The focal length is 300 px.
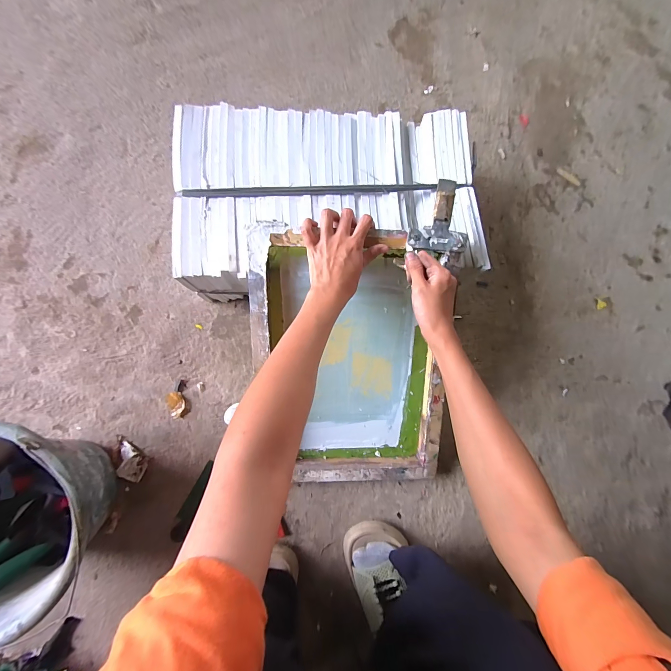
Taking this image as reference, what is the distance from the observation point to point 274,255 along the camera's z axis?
1.429ft

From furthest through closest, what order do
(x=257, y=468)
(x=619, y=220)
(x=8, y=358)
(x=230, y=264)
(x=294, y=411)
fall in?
1. (x=619, y=220)
2. (x=8, y=358)
3. (x=230, y=264)
4. (x=294, y=411)
5. (x=257, y=468)

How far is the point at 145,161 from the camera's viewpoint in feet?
1.962

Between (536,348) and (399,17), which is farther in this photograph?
(399,17)

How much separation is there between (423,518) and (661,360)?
0.574m

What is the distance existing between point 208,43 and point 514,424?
3.273ft

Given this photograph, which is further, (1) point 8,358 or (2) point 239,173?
(1) point 8,358

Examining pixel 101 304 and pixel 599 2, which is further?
pixel 599 2

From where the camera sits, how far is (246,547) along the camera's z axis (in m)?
0.182

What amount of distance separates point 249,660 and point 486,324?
22.95 inches

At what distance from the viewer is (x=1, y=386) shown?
19.96 inches

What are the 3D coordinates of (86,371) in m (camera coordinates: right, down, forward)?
(-0.432, 0.062, 0.528)

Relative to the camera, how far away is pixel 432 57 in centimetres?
67.5

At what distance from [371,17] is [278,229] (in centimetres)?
65.5

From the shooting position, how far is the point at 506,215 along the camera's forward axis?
62.8 centimetres

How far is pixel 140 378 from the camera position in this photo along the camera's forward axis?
53.4cm

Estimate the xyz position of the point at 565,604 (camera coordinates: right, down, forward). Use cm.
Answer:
(15.4, 18.0, 20.4)

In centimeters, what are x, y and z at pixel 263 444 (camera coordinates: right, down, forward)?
(-5.4, 8.2, 22.8)

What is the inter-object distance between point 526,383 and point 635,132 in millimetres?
619

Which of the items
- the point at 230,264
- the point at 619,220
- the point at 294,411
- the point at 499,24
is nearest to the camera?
the point at 294,411

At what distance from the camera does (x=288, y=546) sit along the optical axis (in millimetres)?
511

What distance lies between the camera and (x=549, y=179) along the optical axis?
651 millimetres

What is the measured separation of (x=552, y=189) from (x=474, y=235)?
348mm
